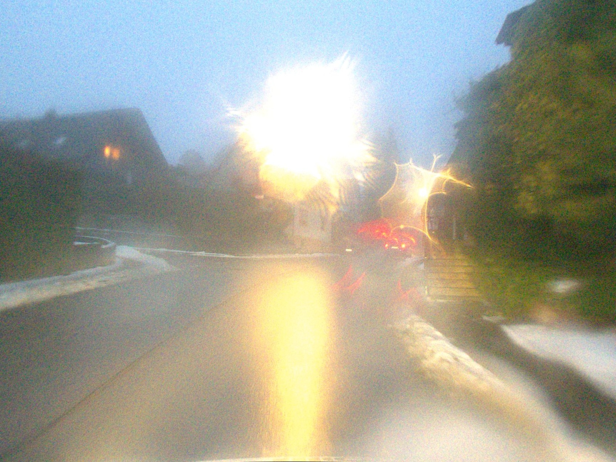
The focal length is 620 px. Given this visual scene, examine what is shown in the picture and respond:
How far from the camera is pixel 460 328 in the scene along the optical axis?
9911mm

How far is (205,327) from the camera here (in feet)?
32.3

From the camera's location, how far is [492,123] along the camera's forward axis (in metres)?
10.6

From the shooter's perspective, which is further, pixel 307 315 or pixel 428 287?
pixel 428 287

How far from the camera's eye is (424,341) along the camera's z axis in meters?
8.69

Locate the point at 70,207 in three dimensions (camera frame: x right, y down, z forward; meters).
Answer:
(-6.36, -0.61, 16.48)

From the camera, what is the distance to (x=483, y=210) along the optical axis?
10.7m

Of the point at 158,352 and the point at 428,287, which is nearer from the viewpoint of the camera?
the point at 158,352

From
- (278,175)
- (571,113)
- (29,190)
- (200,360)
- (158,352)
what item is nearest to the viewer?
(200,360)

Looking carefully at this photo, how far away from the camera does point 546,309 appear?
31.6 ft

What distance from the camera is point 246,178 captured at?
52.3 meters

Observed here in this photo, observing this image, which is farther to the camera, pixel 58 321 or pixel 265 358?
pixel 58 321

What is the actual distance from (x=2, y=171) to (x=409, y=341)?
10086 mm

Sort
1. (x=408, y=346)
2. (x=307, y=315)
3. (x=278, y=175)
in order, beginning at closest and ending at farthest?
(x=408, y=346) < (x=307, y=315) < (x=278, y=175)

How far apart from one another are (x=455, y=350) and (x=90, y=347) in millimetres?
4630

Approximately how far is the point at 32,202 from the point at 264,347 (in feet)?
30.3

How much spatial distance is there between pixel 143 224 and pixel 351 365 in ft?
102

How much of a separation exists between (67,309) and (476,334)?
7.27m

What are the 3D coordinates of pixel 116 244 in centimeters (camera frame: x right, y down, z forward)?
(-666, 44, 2137)

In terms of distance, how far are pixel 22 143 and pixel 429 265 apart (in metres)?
10.6

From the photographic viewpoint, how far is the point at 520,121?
988cm

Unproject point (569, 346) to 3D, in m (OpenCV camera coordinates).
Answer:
(3.52, 1.48, 8.49)

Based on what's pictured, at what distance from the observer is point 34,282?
592 inches
